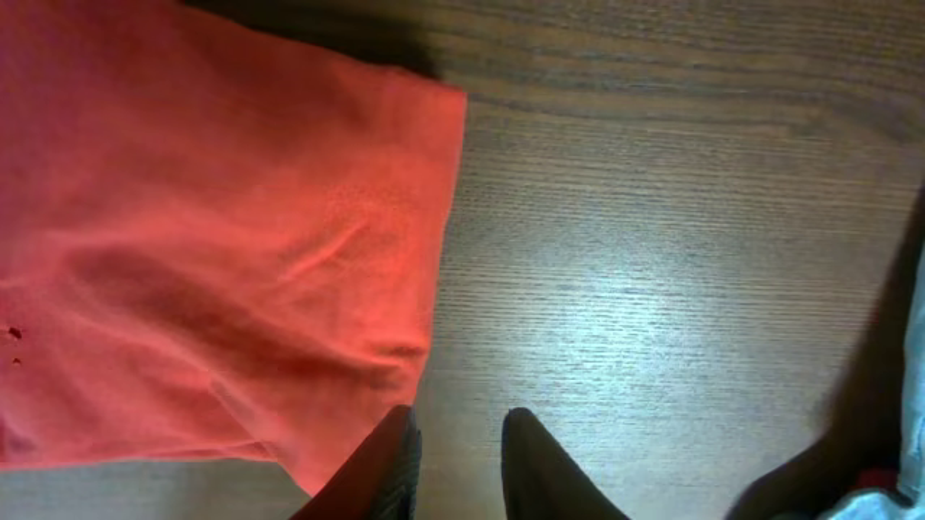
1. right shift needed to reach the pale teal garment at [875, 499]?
Yes.
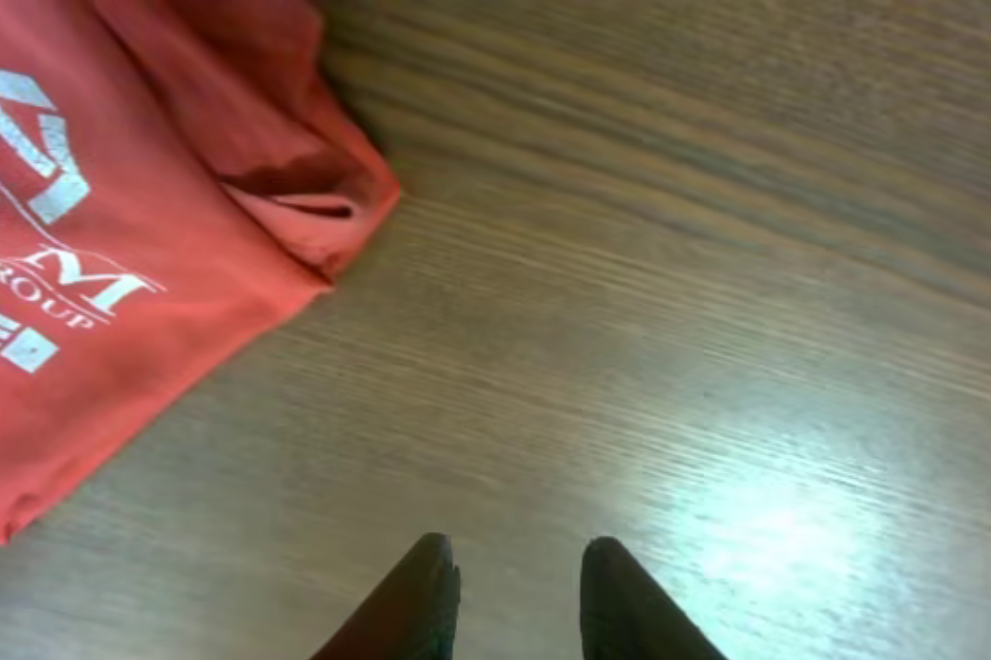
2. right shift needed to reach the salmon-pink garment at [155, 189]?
No.
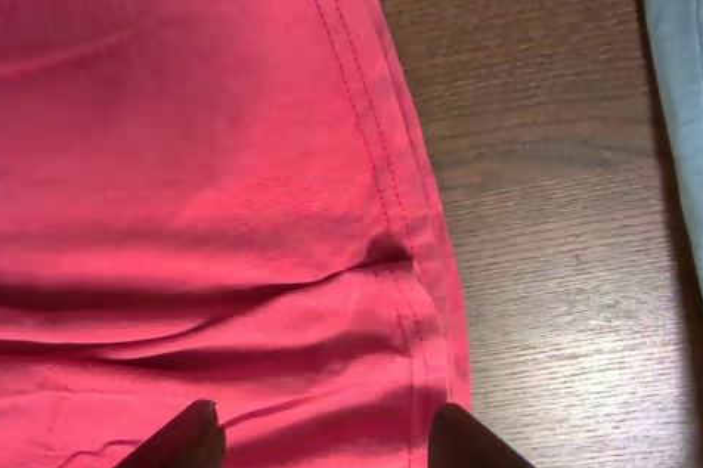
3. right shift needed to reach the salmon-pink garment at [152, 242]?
No.
